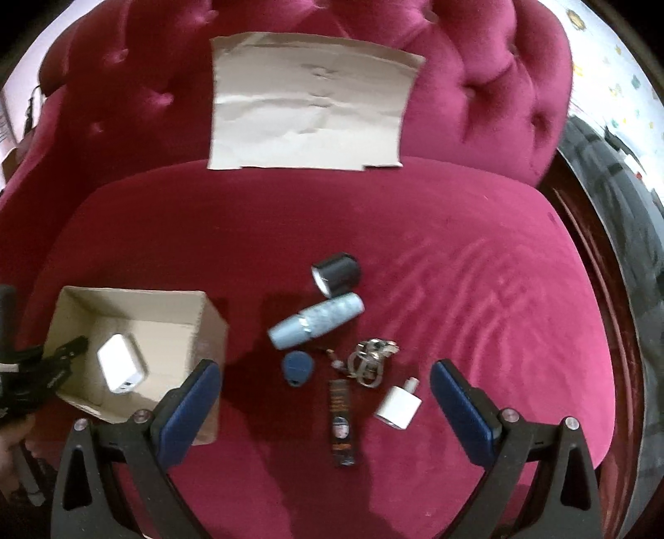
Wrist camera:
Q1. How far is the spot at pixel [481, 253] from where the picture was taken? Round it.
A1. Approximately 29 centimeters.

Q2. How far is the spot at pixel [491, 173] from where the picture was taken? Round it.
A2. Approximately 40 centimeters.

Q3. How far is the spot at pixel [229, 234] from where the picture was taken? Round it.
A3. Approximately 29 centimeters.

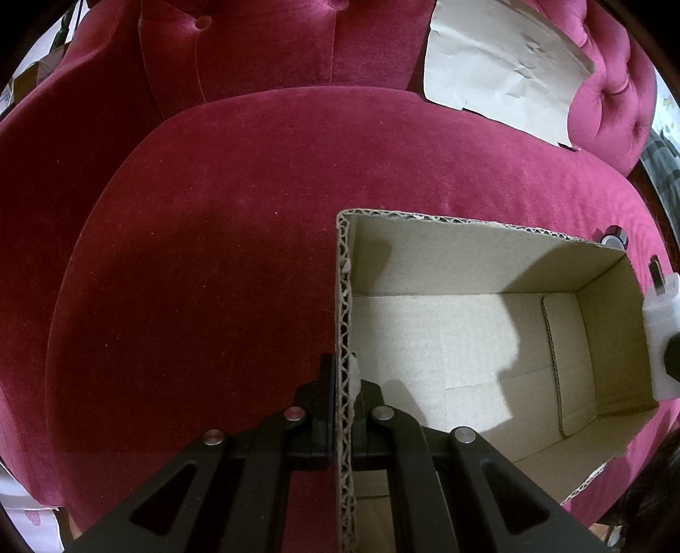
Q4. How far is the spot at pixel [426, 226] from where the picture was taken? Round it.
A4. Approximately 10 centimeters.

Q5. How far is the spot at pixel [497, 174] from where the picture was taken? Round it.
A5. Approximately 20 centimeters.

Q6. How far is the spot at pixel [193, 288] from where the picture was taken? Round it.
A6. Approximately 15 centimeters.

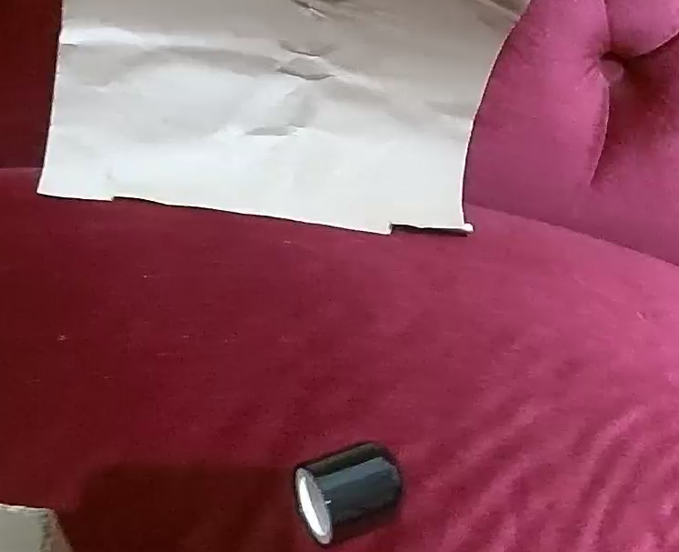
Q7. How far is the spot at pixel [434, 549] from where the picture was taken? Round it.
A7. Approximately 24 centimeters.

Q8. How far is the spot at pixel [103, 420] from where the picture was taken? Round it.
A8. Approximately 24 centimeters.

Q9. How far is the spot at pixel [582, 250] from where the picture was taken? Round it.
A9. Approximately 45 centimeters.

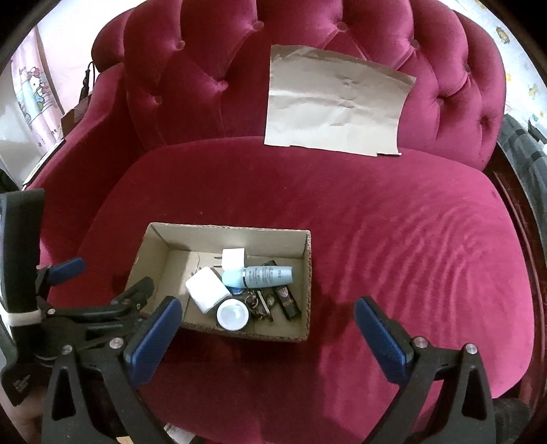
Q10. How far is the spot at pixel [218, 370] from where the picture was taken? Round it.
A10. Approximately 22 centimeters.

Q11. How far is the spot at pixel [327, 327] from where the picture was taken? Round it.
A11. Approximately 24 centimeters.

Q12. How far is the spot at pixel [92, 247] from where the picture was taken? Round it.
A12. Approximately 33 centimeters.

